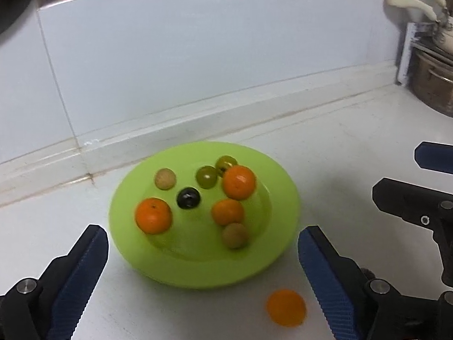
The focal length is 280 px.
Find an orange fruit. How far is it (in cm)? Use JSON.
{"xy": [153, 215], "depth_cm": 28.5}
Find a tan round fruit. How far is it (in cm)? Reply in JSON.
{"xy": [235, 236], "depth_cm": 26.9}
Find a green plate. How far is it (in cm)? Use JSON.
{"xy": [189, 255], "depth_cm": 27.6}
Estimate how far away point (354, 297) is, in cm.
6.6
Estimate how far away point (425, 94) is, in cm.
49.0
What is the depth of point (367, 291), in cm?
6.6
